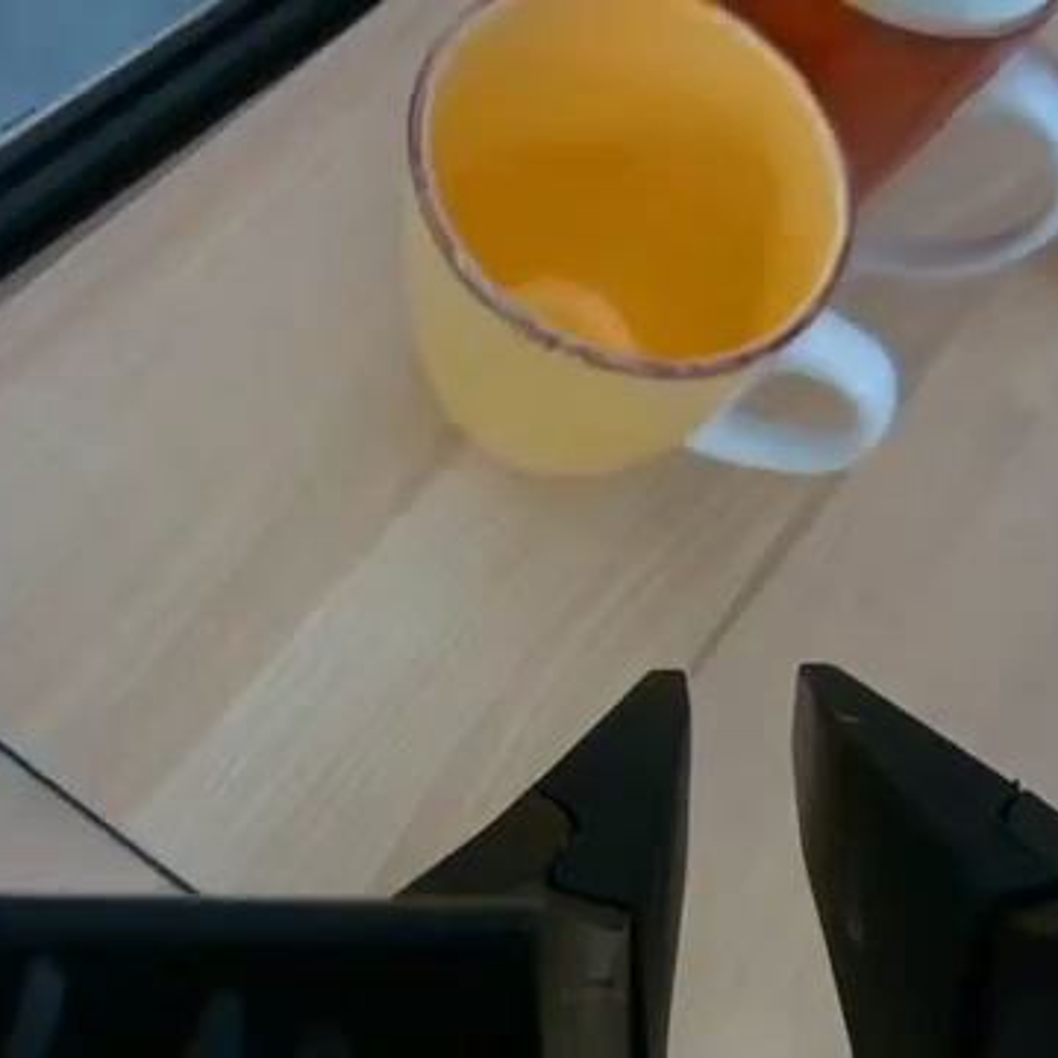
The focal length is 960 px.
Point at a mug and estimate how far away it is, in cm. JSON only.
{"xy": [627, 224], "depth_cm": 23.8}
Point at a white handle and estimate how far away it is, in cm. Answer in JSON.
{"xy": [836, 354], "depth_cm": 19.7}
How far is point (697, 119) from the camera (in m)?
0.206
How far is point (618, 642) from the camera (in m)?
0.258
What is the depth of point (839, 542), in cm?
33.6
